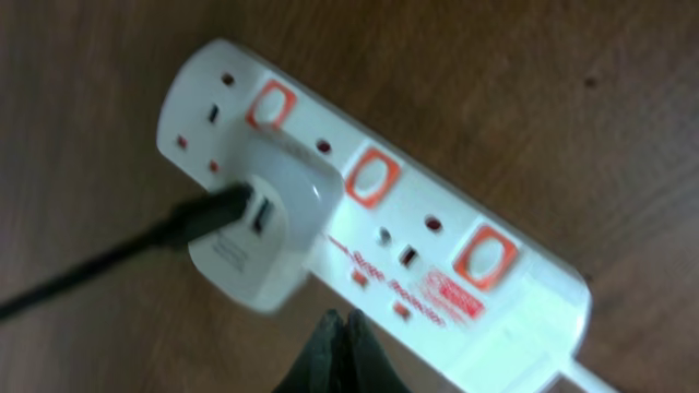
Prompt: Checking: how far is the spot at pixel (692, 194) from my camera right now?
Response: That's 5.2 in.

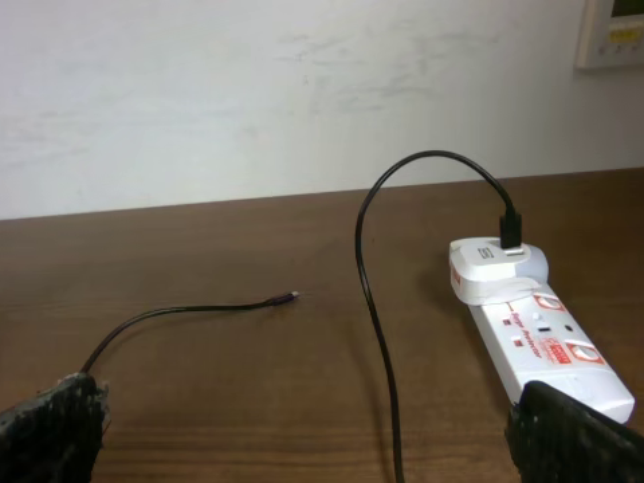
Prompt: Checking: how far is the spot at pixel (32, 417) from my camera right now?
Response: That's 2.8 in.

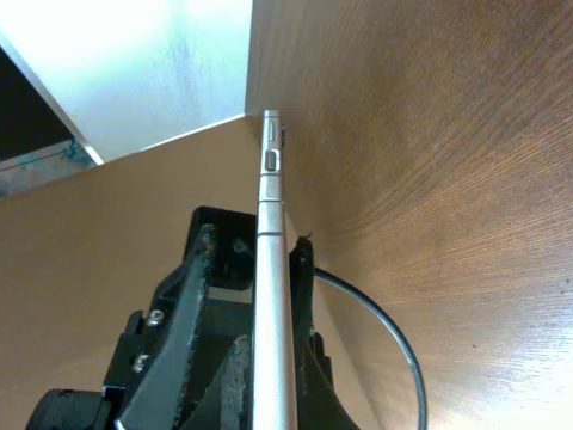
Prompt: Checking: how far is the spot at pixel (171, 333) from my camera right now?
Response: That's 5.1 in.

